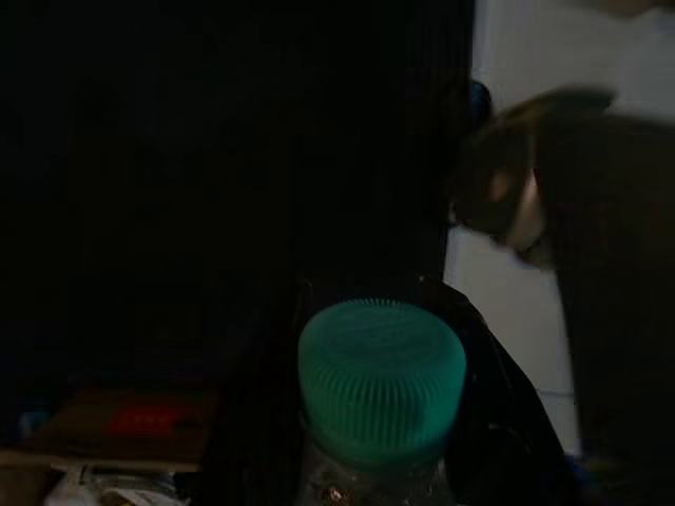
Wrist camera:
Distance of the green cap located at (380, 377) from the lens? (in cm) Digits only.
6.4
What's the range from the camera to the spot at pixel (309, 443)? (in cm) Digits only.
7.0
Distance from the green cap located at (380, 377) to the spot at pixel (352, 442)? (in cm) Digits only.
1.1
